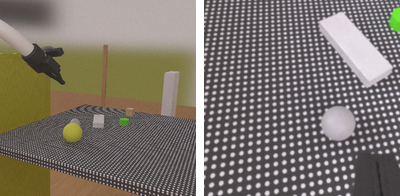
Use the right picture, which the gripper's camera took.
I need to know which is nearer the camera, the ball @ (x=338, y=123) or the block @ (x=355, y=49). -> the ball
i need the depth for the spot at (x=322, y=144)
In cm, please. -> 29.2 cm
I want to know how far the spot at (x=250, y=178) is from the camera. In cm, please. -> 28.6 cm
